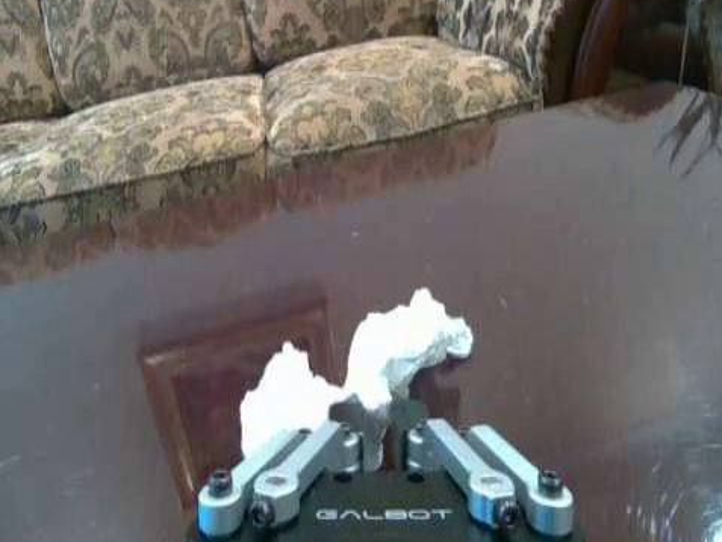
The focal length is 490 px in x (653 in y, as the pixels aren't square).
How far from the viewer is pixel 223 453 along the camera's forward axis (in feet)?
0.78

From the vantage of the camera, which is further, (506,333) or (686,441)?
(506,333)

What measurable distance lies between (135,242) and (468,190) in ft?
0.98

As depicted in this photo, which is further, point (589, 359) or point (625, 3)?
point (625, 3)

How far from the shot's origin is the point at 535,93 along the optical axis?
914mm

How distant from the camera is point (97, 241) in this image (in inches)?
17.84

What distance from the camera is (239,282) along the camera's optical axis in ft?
1.18

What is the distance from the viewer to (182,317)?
0.33 meters

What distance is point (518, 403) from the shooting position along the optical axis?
0.775 feet

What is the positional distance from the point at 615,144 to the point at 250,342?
14.24 inches

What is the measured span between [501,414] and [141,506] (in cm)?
16.7

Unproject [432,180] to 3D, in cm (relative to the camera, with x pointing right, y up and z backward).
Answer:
(6.4, 6.2, -45.2)

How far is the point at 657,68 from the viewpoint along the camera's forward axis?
98.5 centimetres

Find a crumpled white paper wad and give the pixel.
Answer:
(382, 356)

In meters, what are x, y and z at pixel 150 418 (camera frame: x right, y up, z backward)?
(-0.114, -0.060, -0.262)

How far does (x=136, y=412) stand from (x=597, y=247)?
29.5cm

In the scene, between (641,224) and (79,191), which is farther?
(79,191)

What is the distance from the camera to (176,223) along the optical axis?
1.506ft
